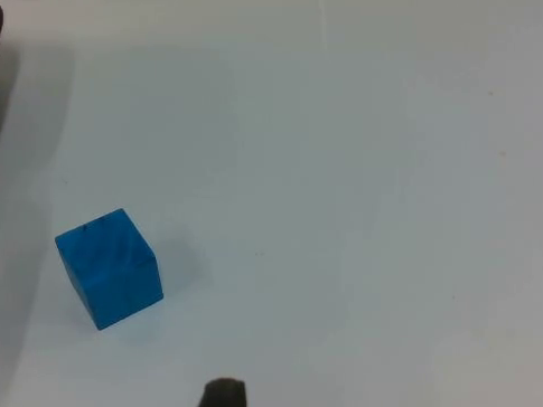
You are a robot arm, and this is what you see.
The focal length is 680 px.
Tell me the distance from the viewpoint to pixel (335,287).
0.468 m.
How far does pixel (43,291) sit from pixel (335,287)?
0.202 m.
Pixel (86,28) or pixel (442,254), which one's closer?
Pixel (442,254).
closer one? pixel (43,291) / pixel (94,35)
Pixel (43,291).
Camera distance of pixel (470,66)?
0.633 m.
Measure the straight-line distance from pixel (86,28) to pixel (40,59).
0.061 m.
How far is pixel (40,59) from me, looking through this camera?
0.640 m.
